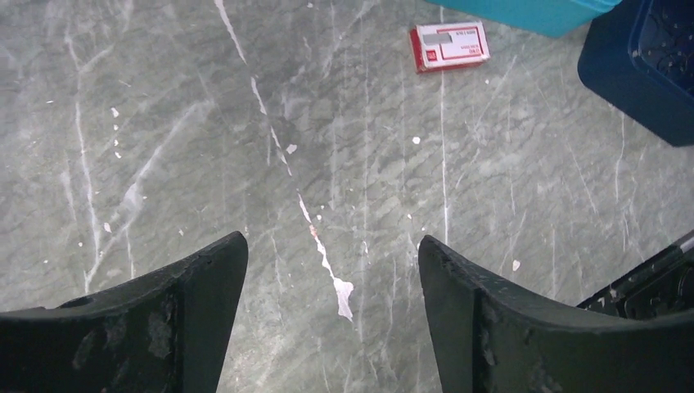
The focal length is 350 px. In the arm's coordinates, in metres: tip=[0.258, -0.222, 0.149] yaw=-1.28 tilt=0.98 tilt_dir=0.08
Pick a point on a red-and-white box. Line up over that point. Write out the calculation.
Red-and-white box: pixel (449, 45)
Going straight down, the gripper lands at: (287, 230)
Error right in the image ≈ 0.138 m
Error up in the image ≈ 0.163 m
Image right, in the arm's axes = (cos(yaw), sin(yaw)) = (cos(-1.28), sin(-1.28)) = (0.287, -0.958)
Image up, in the arm's axes = (-sin(yaw), cos(yaw)) = (0.958, 0.287)
Move = error right * image right + error up * image up = 0.138 * (0.287, -0.958) + 0.163 * (0.958, 0.287) = (0.196, -0.085) m
Goal = tip + move = (0.258, -0.222) + (0.196, -0.085) = (0.454, -0.307) m
Distance to move = sqrt(0.196^2 + (-0.085)^2) = 0.214 m
Lined up to begin with (within 0.02 m)? 0.214 >= 0.02, so no
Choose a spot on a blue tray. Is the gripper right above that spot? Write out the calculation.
Blue tray: pixel (637, 56)
Going straight down, the gripper lands at: (287, 230)
Error right in the image ≈ 0.306 m
Error up in the image ≈ 0.159 m
Image right, in the arm's axes = (cos(yaw), sin(yaw)) = (cos(-1.28), sin(-1.28)) = (0.287, -0.958)
Image up, in the arm's axes = (-sin(yaw), cos(yaw)) = (0.958, 0.287)
Move = error right * image right + error up * image up = 0.306 * (0.287, -0.958) + 0.159 * (0.958, 0.287) = (0.240, -0.248) m
Goal = tip + move = (0.258, -0.222) + (0.240, -0.248) = (0.498, -0.470) m
Distance to move = sqrt(0.240^2 + (-0.248)^2) = 0.345 m
Lined up (within 0.02 m)? 0.345 >= 0.02, so no
